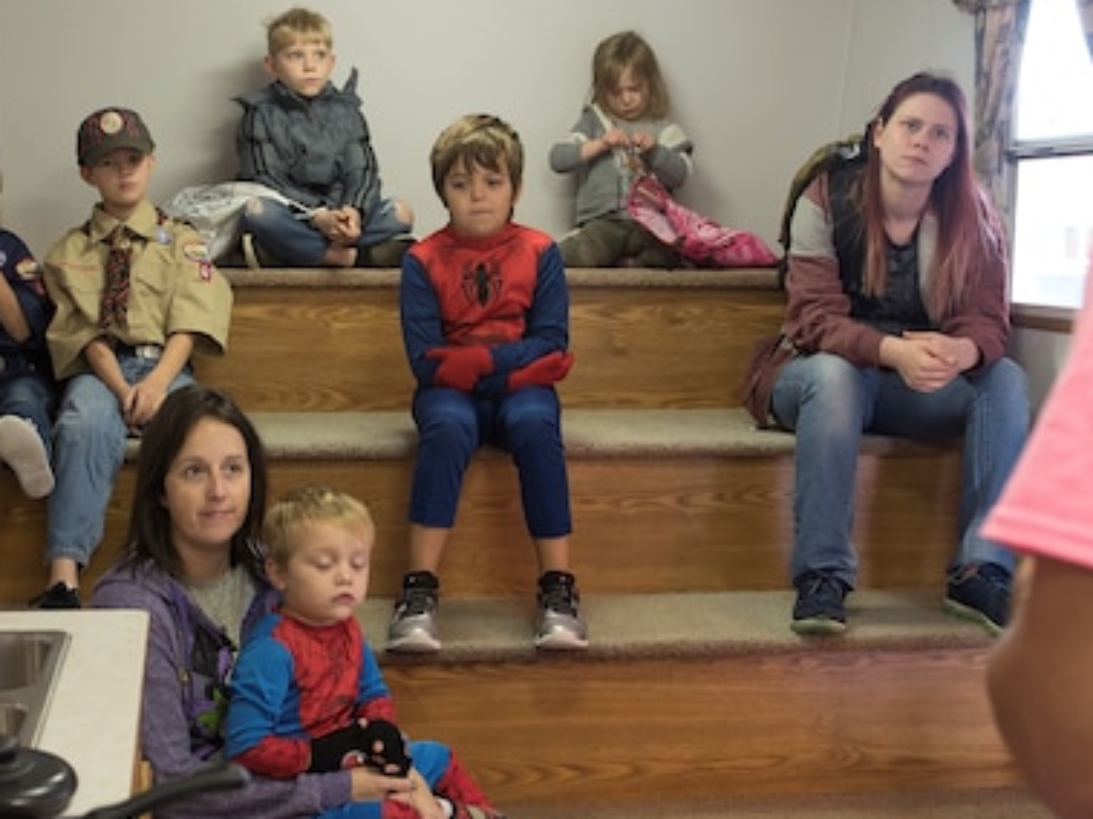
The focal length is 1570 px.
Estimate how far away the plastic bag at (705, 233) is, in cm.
380.9
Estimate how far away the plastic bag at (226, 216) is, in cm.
380.7
